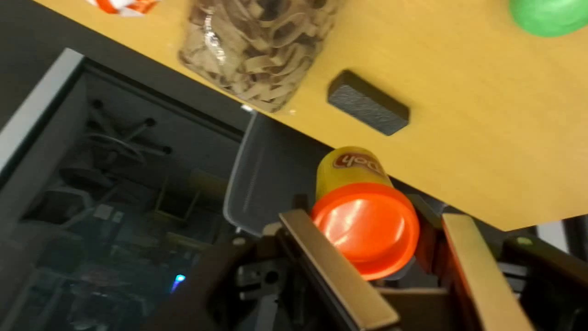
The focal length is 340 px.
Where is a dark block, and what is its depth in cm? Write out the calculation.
Pixel: (356, 97)
Opposite edges: (332, 82), (404, 126)
Size in the image = sqrt((404 - 332)**2 + (126 - 82)**2) = 84 px
Real size ~ 13.0 cm
Depth = focal length * real size / size in the image = 340 * 13.0 / 84 = 52.6 cm
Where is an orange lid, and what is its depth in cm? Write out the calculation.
Pixel: (364, 215)
Opposite edges: (339, 187), (407, 262)
Size in the image = sqrt((407 - 339)**2 + (262 - 187)**2) = 101 px
Real size ~ 4.6 cm
Depth = focal length * real size / size in the image = 340 * 4.6 / 101 = 15.5 cm
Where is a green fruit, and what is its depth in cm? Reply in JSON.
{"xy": [550, 17], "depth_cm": 30.6}
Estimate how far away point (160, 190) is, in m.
3.62
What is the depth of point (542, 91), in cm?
44.6
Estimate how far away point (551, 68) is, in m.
0.41
